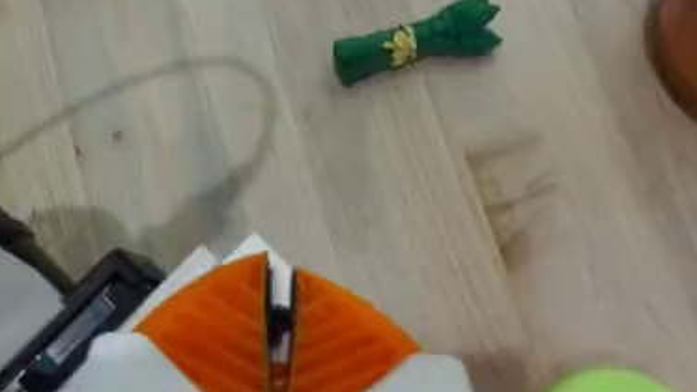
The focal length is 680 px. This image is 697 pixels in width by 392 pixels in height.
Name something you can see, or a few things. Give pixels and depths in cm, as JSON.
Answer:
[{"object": "dark-green vegetable", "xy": [419, 42], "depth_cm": 42.0}]

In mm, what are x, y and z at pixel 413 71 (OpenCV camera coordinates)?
(39, -77, 437)

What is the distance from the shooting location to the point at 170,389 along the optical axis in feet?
0.445

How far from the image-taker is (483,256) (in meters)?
0.414

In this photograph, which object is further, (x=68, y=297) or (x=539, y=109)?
(x=539, y=109)

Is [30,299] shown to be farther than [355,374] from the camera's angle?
Yes

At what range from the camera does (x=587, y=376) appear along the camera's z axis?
383 millimetres

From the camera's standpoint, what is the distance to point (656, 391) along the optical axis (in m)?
0.382

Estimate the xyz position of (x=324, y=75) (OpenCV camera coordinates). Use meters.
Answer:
(-0.016, -0.075, 0.434)

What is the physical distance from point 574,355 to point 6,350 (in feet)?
1.038

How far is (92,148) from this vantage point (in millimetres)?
416

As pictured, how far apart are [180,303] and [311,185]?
0.844ft

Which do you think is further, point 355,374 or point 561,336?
point 561,336

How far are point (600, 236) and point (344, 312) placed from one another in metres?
0.293

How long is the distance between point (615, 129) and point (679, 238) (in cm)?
7.3

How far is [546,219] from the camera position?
0.421 m

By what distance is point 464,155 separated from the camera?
1.400ft

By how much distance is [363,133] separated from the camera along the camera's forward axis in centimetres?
42.7
